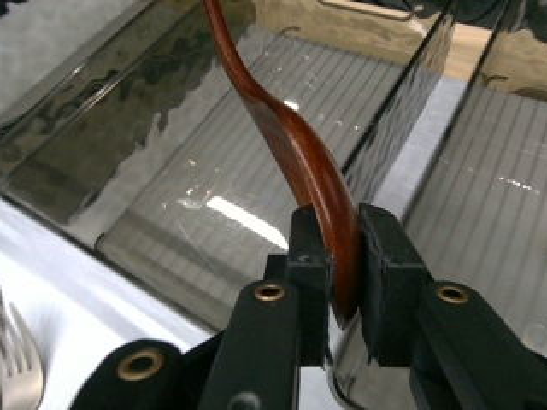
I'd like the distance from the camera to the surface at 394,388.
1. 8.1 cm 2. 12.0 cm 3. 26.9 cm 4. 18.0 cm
4. 18.0 cm
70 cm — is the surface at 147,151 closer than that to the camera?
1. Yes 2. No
1. Yes
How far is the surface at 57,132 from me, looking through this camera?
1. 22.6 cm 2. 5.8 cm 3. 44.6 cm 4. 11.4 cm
1. 22.6 cm
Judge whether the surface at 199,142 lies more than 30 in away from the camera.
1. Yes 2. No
2. No
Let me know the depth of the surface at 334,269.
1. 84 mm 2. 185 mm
1. 84 mm
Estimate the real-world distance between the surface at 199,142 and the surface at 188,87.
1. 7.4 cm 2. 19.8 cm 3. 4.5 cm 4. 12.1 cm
3. 4.5 cm
